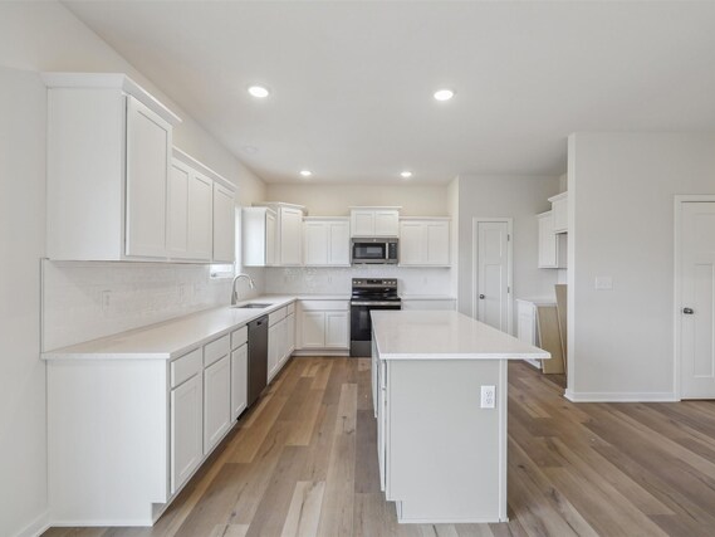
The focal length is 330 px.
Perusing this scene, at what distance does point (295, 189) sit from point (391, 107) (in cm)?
308

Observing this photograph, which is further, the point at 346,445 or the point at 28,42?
the point at 346,445

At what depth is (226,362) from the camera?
2505mm

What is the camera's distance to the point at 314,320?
498cm

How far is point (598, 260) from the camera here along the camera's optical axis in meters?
3.28

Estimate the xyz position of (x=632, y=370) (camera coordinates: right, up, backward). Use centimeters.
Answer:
(281, -104, -327)

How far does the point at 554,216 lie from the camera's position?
4.31 metres

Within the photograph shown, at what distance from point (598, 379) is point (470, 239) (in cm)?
235

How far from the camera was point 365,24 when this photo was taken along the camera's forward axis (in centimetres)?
188

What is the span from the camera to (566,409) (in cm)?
311

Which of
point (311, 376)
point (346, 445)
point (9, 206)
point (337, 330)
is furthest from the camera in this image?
point (337, 330)

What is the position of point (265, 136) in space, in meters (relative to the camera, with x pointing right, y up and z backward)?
(-0.97, 1.40, -3.53)

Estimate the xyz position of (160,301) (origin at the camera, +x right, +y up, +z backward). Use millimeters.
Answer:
(-1576, -263, -2688)

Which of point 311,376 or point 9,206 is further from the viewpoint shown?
point 311,376

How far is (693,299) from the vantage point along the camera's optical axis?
10.6ft

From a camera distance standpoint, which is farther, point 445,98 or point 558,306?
point 558,306

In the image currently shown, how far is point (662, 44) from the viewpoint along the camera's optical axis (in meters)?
1.99

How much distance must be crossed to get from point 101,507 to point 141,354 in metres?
0.83

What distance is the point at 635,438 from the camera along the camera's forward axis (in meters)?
2.57

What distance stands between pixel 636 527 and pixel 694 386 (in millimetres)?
2508

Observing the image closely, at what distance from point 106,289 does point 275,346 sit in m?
2.03

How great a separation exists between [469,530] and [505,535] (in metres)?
0.18

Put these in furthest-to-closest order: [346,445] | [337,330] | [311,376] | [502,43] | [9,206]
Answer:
[337,330]
[311,376]
[346,445]
[502,43]
[9,206]
